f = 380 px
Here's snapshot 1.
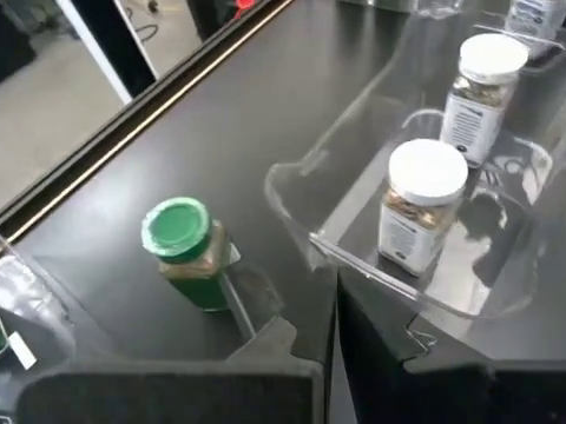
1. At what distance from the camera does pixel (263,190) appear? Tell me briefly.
Depth: 39.0 cm.
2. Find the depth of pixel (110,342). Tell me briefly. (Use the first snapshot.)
I'd say 32.9 cm.
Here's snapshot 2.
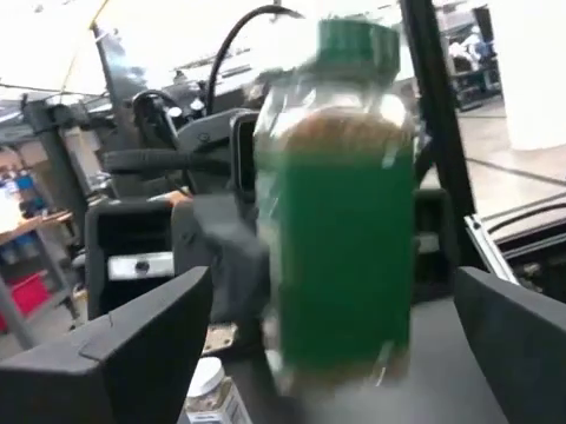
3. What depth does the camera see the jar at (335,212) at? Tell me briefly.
The depth is 10.9 cm.
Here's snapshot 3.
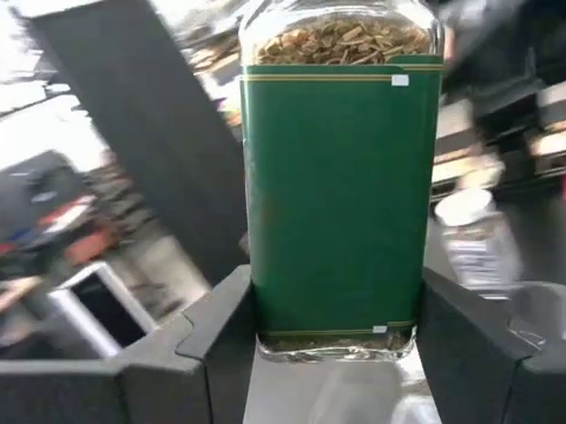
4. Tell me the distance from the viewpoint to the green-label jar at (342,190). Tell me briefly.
It's 8.6 cm away.
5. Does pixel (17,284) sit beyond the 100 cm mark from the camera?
Yes.
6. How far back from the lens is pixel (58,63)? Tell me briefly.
Roughly 141.0 cm.
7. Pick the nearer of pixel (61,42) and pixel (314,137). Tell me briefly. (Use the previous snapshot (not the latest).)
Pixel (314,137), by the look of it.
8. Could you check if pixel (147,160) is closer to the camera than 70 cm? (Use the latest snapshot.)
No.
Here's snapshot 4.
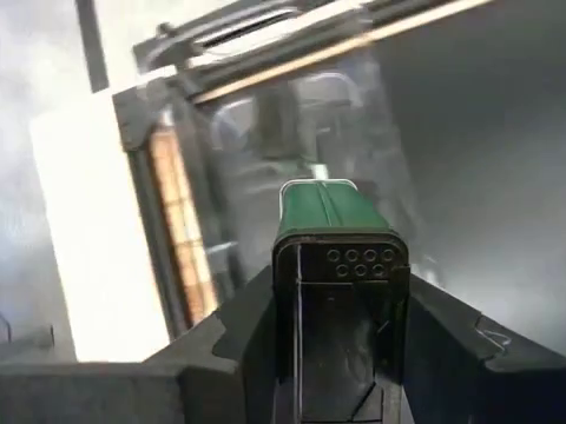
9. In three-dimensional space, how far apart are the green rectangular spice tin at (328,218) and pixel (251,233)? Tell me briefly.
About 28.1 cm.
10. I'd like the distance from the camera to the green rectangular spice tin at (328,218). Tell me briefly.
About 9.4 cm.
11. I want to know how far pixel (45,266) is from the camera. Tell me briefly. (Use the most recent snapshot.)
Close to 144.2 cm.
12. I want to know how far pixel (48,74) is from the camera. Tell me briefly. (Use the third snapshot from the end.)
About 364.8 cm from the camera.
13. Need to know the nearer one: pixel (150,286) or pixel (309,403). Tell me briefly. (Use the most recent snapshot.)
Going with pixel (309,403).
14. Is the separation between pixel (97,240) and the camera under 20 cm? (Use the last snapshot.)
No.
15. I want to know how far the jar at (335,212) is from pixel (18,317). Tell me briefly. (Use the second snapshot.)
That's roughly 307.6 cm.
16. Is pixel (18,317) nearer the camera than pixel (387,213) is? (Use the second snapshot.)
No.
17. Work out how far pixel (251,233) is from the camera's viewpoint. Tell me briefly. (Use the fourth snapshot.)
Around 37.1 cm.
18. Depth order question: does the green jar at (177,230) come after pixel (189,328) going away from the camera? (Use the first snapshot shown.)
No.
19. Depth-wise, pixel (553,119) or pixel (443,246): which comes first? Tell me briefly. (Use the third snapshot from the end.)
Closer: pixel (443,246)
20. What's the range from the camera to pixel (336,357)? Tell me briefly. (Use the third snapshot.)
9.8 cm from the camera.
